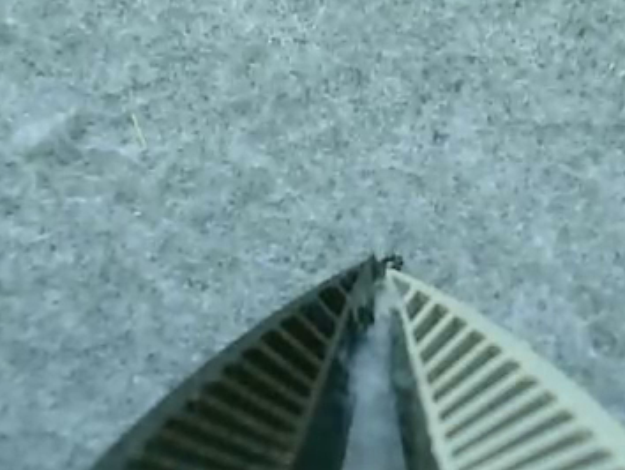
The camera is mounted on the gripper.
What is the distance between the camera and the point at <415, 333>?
11.1 cm
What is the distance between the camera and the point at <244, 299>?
13.5 cm
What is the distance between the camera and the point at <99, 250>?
13.8 cm
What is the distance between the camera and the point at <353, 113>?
13.4 cm
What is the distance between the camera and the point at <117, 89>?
13.8 cm
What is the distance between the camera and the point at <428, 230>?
13.2 cm
